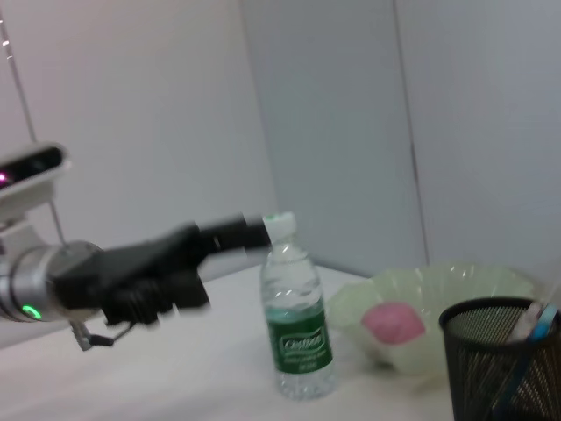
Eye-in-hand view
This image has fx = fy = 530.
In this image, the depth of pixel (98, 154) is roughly 859 millimetres.
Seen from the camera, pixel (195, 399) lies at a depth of 550 millimetres.
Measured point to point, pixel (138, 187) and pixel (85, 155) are 98 millimetres apart.
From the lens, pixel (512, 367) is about 348 millimetres away.
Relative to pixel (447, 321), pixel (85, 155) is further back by 446 millimetres.
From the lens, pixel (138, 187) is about 897 millimetres away.
